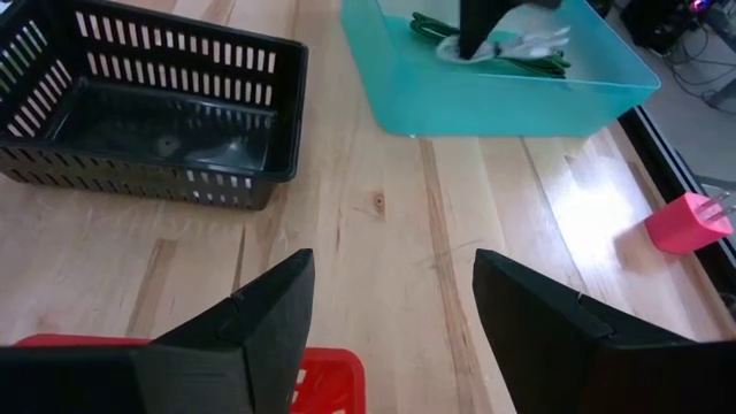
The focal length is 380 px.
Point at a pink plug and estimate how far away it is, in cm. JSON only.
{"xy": [688, 224], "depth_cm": 28.3}
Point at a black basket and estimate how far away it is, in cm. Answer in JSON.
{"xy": [151, 115], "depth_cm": 24.4}
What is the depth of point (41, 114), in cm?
21.5
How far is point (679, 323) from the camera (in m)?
0.26
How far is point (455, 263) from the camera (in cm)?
24.4
